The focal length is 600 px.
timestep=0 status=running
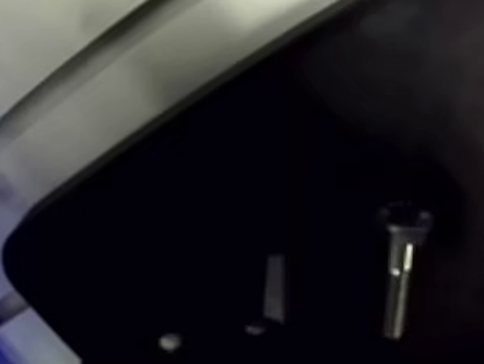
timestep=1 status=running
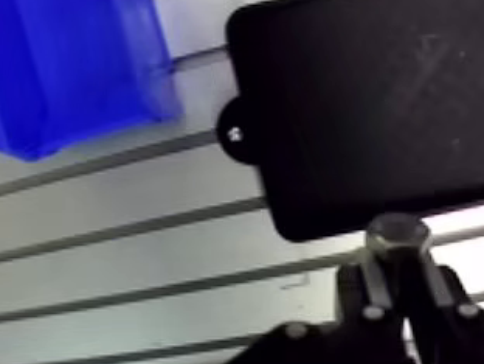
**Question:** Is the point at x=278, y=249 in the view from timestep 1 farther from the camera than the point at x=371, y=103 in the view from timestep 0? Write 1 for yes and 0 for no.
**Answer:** 1

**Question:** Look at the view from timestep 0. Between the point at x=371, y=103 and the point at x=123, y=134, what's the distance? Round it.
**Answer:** 3 inches.

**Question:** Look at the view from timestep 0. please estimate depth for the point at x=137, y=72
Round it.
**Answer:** 7 inches.

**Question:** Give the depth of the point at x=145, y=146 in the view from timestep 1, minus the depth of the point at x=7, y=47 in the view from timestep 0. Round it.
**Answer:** 9 inches.

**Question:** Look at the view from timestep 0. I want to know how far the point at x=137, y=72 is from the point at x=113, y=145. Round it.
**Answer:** 1 inch.

